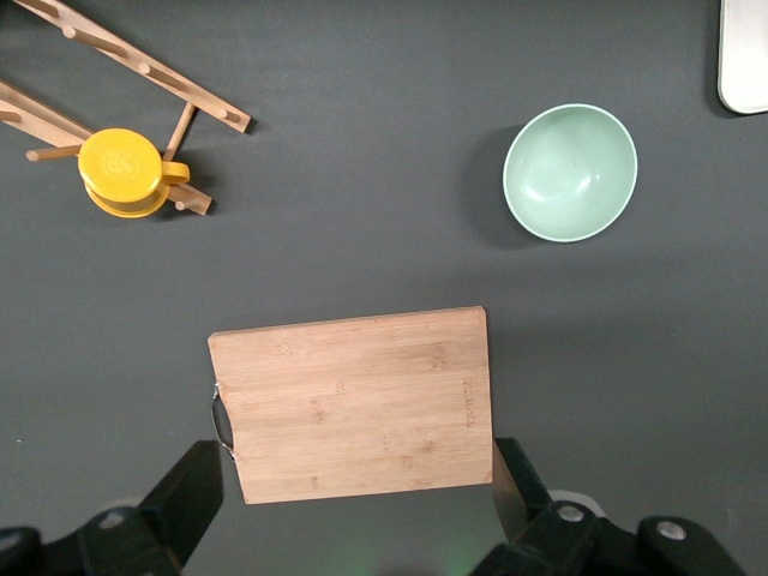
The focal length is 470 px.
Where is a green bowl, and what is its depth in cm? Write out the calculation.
Position in the image: (571, 161)
Endpoints: (524, 126), (615, 217)
Size in pixels = √((615 - 524)² + (217 - 126)²) = 129 px
True size ≈ 13.4 cm
Distance = focal length · true size / size in pixels = 470 · 13.4 / 129 = 48.8 cm
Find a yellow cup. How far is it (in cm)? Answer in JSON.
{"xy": [124, 171], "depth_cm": 41.2}
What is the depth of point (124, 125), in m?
0.50
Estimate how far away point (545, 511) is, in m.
0.11
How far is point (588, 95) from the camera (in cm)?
49.5
